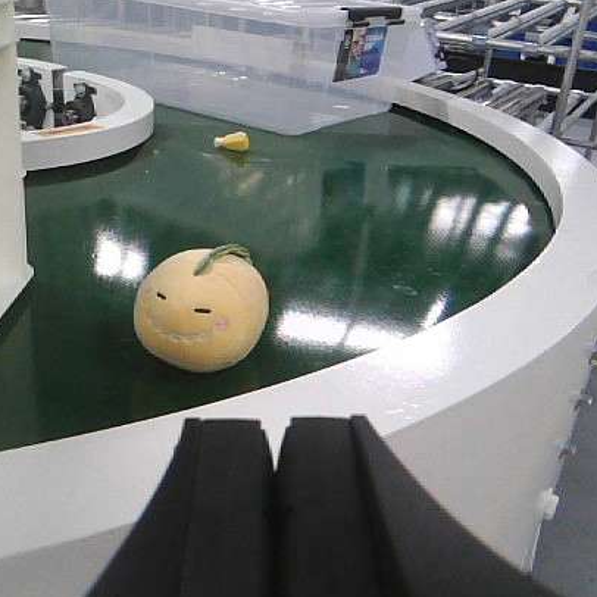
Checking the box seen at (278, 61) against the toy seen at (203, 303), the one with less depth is the toy.
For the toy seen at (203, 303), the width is 8.1 centimetres.
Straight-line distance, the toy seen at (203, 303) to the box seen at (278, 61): 72.7 centimetres.
